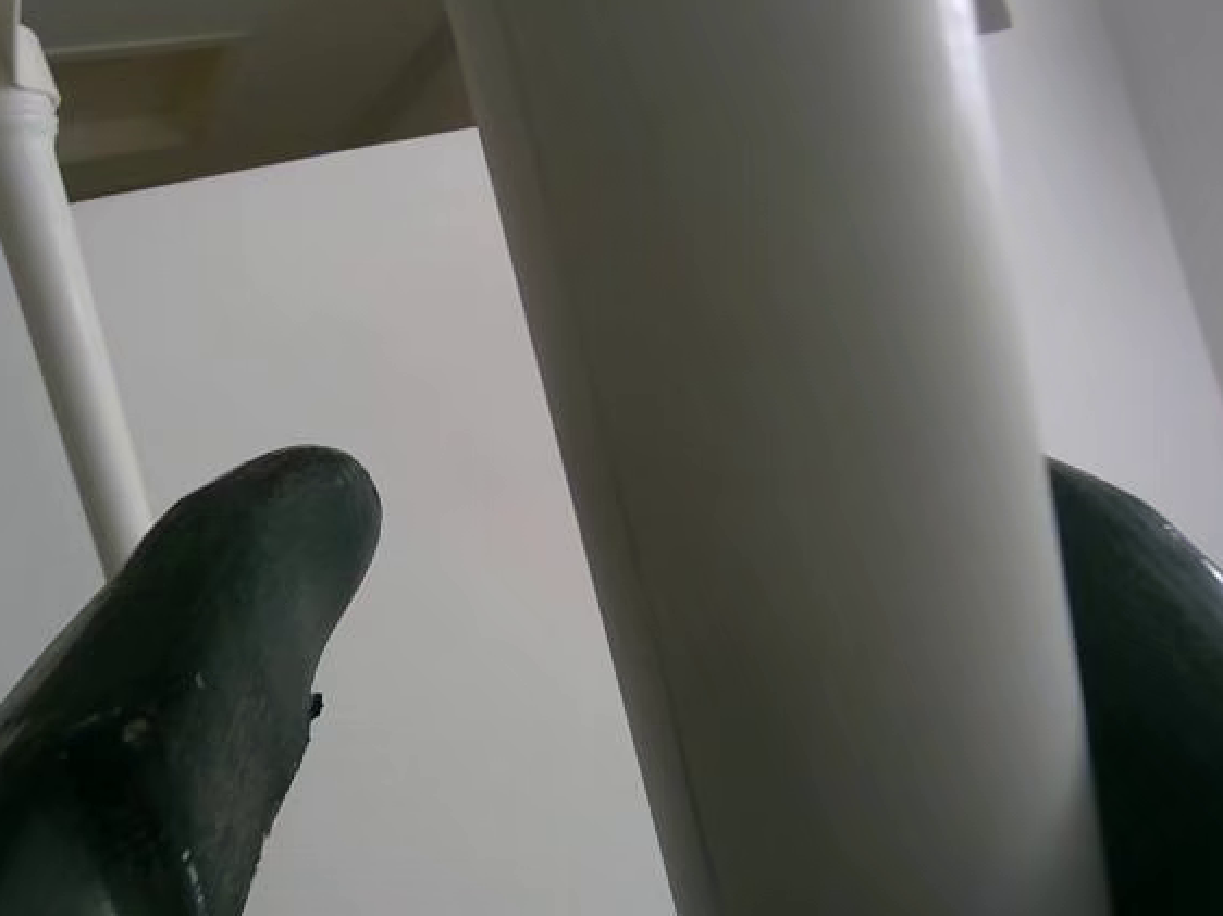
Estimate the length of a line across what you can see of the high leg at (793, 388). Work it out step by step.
Physical size ≈ 3.7 cm
Edge pixels: (553, 425), (1026, 353)
Apparent size = √((1026 - 553)² + (425 - 353)²) = 478 px
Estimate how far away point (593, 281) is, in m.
0.064
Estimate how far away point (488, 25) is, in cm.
6.5
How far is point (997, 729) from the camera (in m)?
0.061
